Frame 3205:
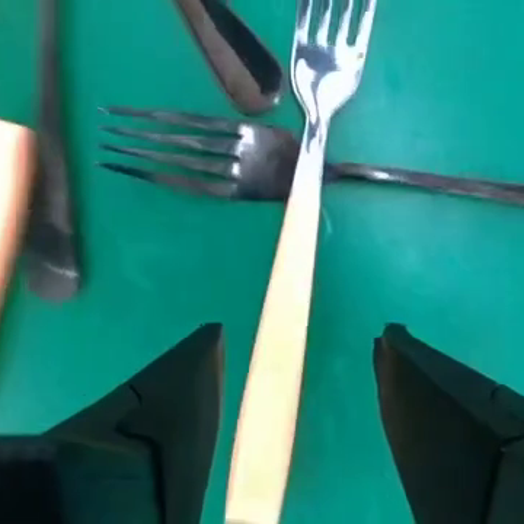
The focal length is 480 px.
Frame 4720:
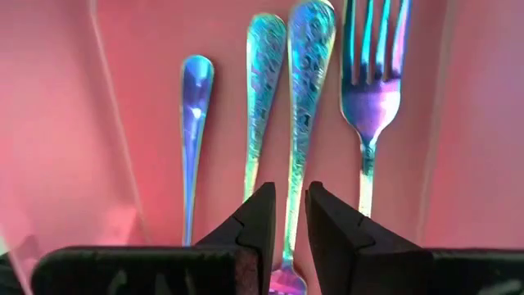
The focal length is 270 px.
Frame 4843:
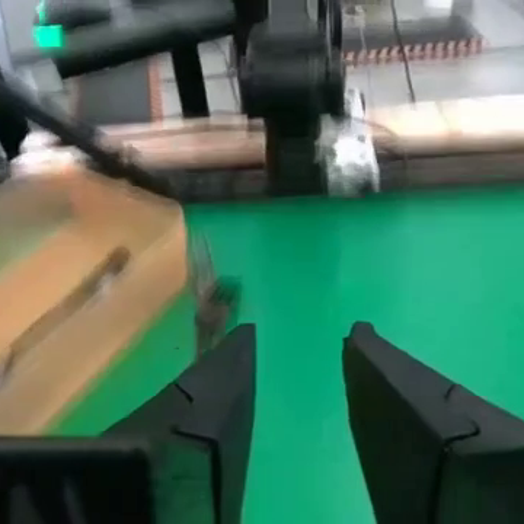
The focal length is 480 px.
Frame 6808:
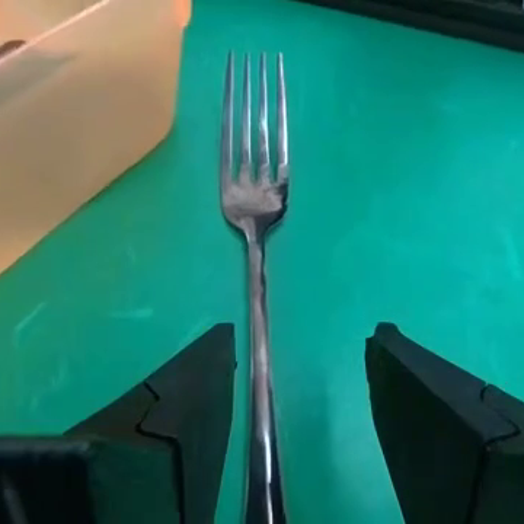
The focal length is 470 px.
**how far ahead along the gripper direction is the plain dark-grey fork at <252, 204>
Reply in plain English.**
Only counting the approach direction, the plain dark-grey fork at <252, 204> is forward of the fingertip plane by 2.8 inches.

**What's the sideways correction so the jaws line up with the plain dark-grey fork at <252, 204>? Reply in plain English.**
The TCP must translate sideways to align with the plain dark-grey fork at <252, 204>, by 0.4 inches to the left.

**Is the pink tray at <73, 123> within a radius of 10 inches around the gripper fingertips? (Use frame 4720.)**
Yes.

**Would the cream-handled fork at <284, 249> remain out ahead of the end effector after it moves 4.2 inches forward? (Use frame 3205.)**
No.

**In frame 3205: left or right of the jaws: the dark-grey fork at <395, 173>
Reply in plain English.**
To bring the tool in line with the dark-grey fork at <395, 173>, nudge it right.

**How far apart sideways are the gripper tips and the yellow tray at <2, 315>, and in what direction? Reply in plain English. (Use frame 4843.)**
In the left-right direction, the yellow tray at <2, 315> is displaced from the claw by 9.0 inches to the left.

